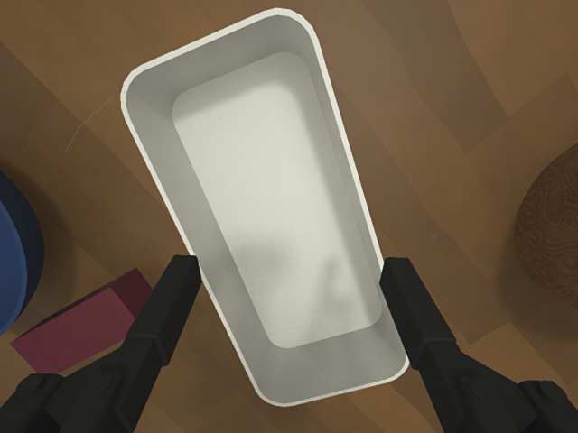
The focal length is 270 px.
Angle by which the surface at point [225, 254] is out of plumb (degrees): 0
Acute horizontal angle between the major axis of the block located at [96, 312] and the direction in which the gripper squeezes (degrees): 30
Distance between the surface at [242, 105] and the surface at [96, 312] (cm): 17
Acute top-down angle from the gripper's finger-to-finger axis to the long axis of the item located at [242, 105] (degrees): 70
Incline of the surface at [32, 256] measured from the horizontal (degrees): 70
